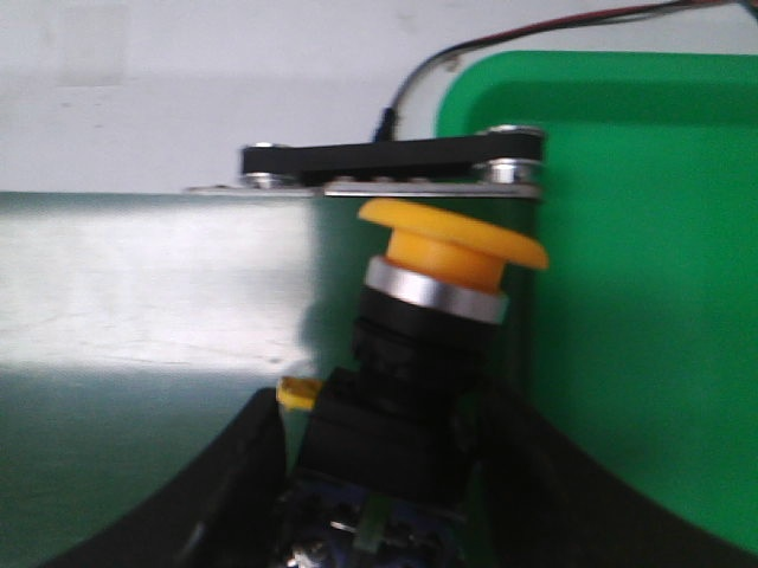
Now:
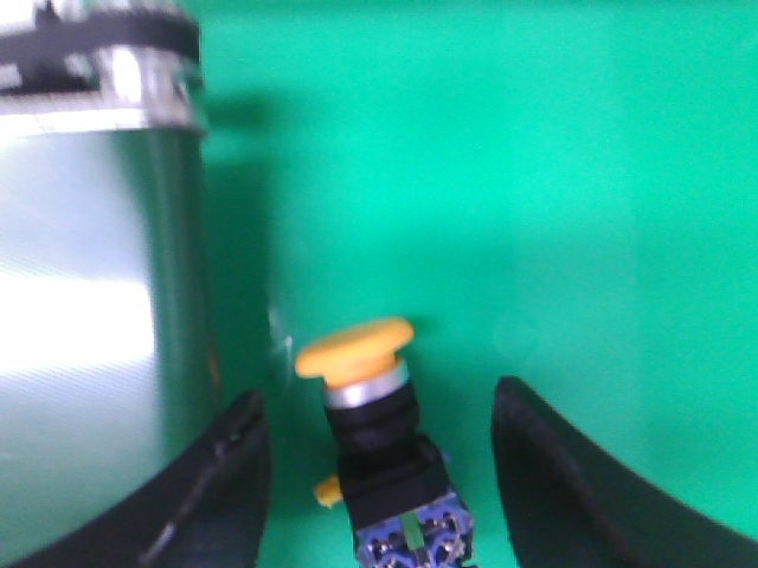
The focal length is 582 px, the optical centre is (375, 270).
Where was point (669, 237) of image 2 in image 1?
out of view
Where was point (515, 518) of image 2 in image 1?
on the gripper
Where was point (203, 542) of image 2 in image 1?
on the gripper
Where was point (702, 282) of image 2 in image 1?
out of view
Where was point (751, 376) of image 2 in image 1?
out of view
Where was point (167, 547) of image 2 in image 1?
on the gripper
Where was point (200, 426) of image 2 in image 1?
on the gripper
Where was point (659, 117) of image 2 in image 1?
out of view
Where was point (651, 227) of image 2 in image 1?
out of view
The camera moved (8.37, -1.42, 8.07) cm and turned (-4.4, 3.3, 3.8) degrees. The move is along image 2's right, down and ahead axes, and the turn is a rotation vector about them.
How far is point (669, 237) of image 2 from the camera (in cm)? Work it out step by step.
Same point in image 1: out of view, so can't triangulate
Depth by eye ≈ 20.8 cm
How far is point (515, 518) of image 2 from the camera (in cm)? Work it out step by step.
Same point in image 1: it moves with the camera, so can't triangulate
Depth by eye ≈ 10.3 cm
